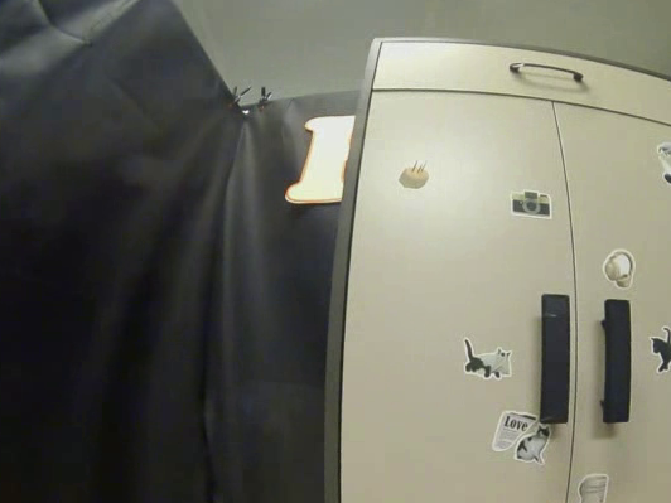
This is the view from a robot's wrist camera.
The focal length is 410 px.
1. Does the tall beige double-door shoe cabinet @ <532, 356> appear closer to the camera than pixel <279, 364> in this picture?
Yes
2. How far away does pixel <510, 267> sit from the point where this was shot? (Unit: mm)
392 mm
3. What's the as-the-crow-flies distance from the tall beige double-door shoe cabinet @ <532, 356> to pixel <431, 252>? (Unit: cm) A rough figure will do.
16 cm
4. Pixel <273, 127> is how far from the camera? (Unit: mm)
1065 mm
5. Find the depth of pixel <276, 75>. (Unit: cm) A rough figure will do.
119 cm
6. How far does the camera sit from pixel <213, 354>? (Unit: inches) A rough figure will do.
34 in
